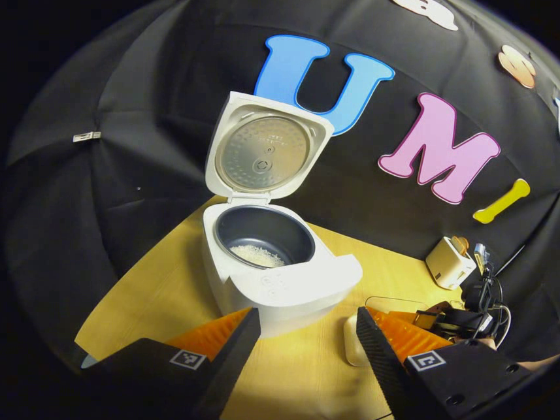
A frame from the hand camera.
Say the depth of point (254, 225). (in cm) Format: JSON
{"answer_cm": 50.5}

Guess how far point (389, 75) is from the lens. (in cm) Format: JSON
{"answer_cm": 36.2}

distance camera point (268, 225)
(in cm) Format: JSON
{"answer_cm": 51.1}

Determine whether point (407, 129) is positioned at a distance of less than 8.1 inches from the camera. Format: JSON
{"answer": false}

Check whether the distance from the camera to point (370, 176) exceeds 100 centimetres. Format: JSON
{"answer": false}

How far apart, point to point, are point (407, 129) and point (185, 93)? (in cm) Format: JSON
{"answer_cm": 64.9}

